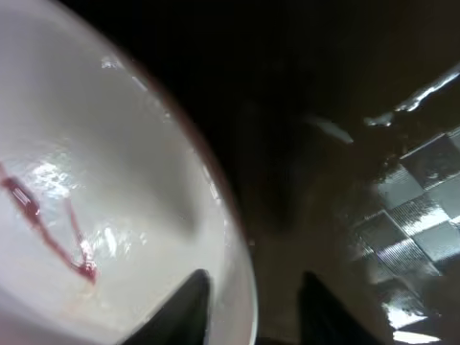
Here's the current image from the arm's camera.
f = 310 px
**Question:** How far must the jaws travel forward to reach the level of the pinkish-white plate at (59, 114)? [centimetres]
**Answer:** 2.4 cm

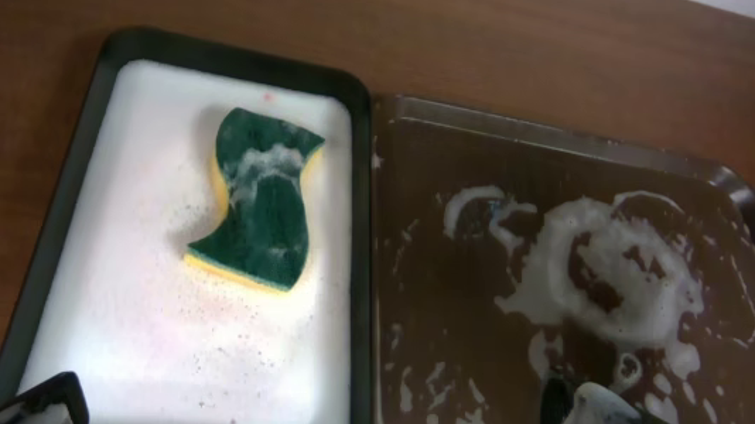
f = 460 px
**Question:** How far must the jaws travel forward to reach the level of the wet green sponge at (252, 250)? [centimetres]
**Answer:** 16.5 cm

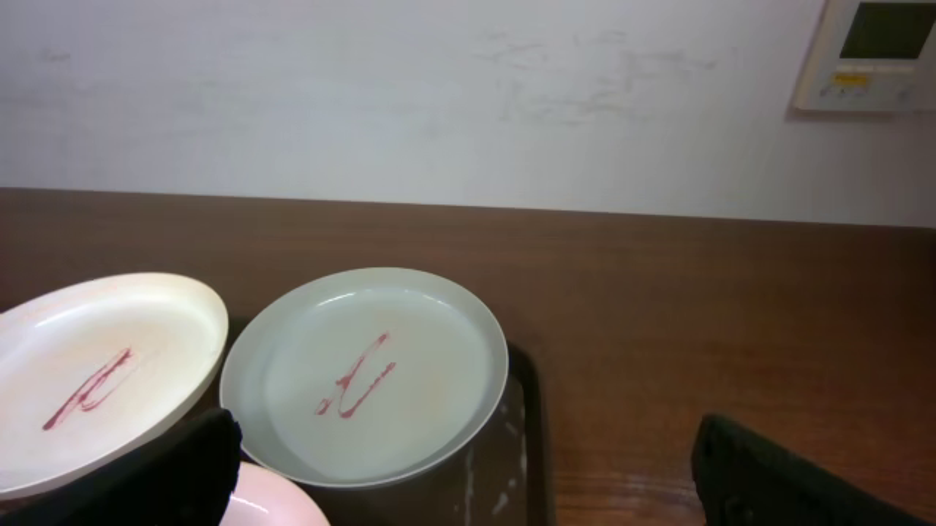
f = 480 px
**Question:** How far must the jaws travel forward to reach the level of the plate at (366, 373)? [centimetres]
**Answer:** 19.9 cm

